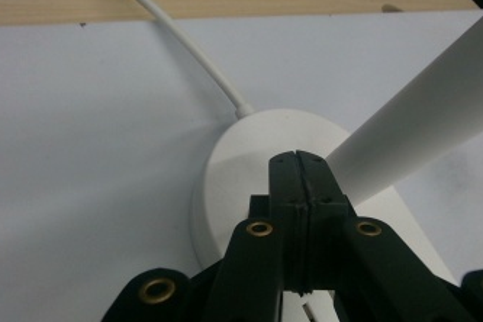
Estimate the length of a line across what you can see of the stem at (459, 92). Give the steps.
Actual span ~ 2.1 cm
Opposite edges: (439, 56), (482, 130)
Apparent span = sqrt((482 - 439)**2 + (130 - 56)**2) = 86 px
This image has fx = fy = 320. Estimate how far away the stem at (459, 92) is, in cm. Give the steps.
Distance = focal length * actual span / apparent span = 320 * 2.1 / 86 = 7.8 cm
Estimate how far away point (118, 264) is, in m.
0.13
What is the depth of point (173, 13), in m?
0.24
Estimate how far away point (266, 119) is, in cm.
15.1
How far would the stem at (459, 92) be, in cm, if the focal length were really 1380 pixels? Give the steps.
Distance = focal length * actual span / apparent span = 1380 * 2.1 / 86 = 33.7 cm
